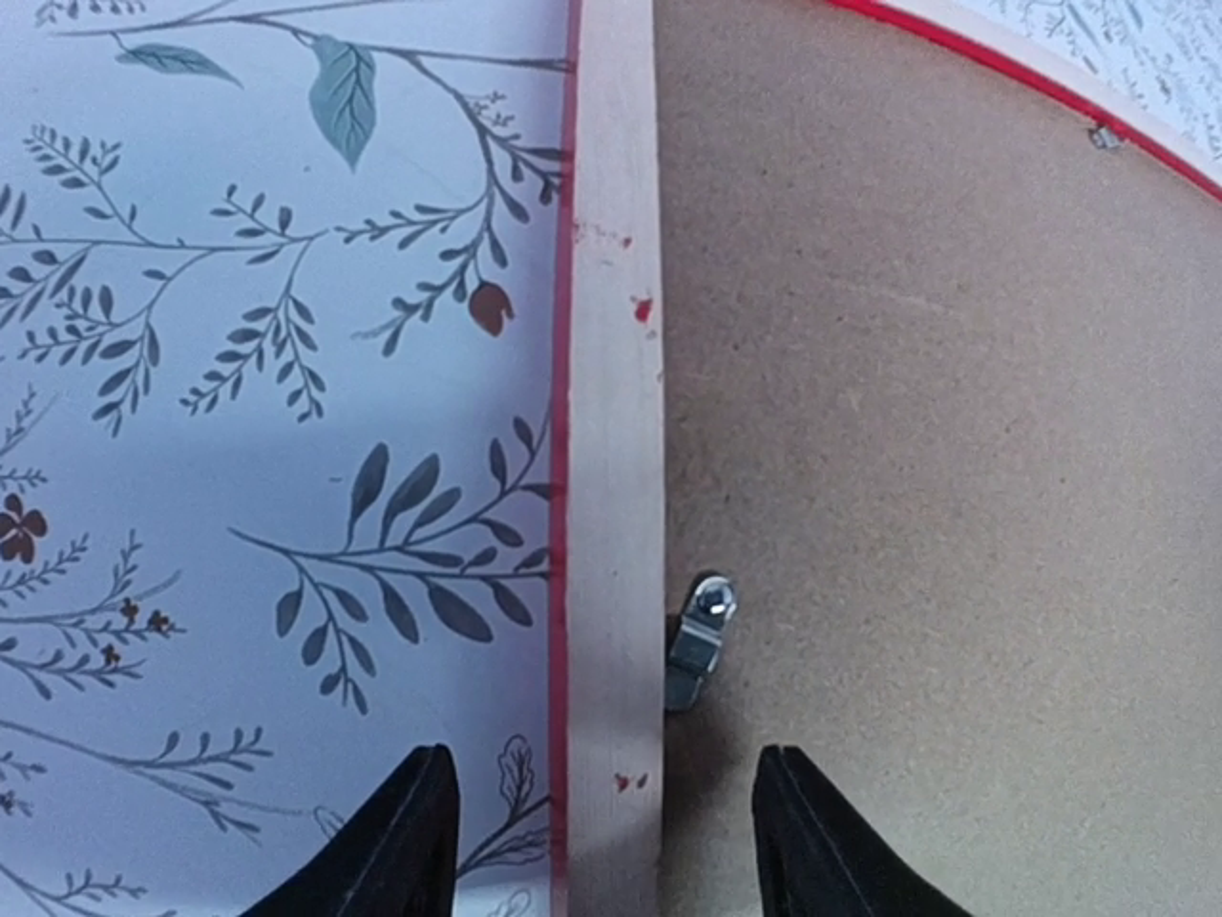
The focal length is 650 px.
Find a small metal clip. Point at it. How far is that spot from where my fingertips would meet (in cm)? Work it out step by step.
Where the fingertips would meet: pixel (607, 779), depth ≈ 9.4 cm
Small metal clip: pixel (711, 606), depth ≈ 11.5 cm
Ahead = object depth − fingertip depth = 11.5 − 9.4 = 2.1 cm
Right of the fingertips ≈ 1.9 cm
Down from the fingertips ≈ -2.3 cm
Distance = √(ahead² + right² + down²) = √(2.1² + 1.9² + (-2.3)²) = 3.6 cm
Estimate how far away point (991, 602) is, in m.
0.131
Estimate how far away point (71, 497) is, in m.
0.096
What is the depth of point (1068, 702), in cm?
13.2
